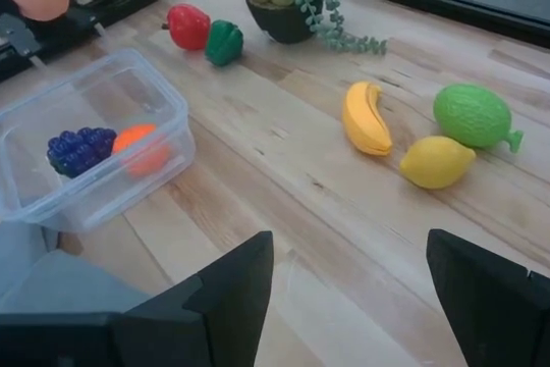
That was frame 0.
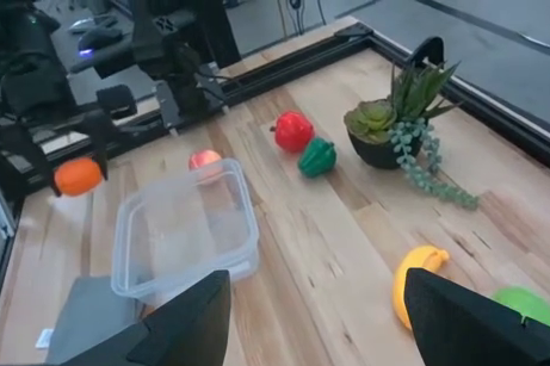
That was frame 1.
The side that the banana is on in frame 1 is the right.
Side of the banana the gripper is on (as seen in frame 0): left
